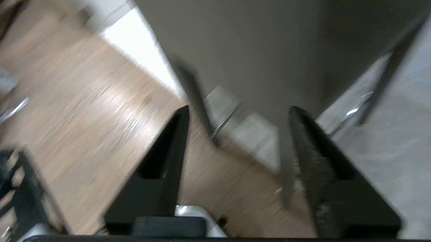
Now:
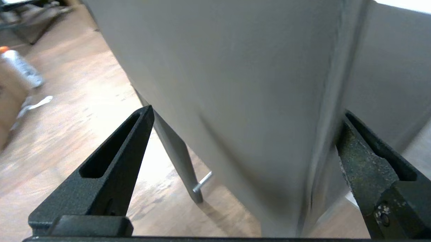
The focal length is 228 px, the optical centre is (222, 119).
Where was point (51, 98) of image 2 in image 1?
[28, 99]
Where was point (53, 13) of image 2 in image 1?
[14, 0]
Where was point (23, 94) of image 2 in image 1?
[0, 99]
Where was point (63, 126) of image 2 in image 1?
[43, 130]
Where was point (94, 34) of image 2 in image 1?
[60, 22]
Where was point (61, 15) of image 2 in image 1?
[23, 2]
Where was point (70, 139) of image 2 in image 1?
[51, 143]
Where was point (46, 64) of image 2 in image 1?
[17, 63]
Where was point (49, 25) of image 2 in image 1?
[13, 16]
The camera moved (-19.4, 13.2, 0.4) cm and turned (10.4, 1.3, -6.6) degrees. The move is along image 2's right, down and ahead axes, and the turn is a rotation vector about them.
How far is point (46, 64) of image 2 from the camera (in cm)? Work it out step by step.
Same point in image 1: (17, 63)
Lens distortion: small
Without the rotation = (17, 63) rotated by (-10.4, -1.3, 6.6) degrees = (21, 82)
Parallax in x = 21 − 46 = -25 px
Pixels from centre = 21 − 222 = -201 px
Depth = (focal length × move right − pixels from centre × move ahead) / parallax = (228 × (-19.4) − (-201) × 0.4) / (-25) = (-4423.2 − (-80.4)) / (-25) = -4342.8 / (-25) = 173.7 cm
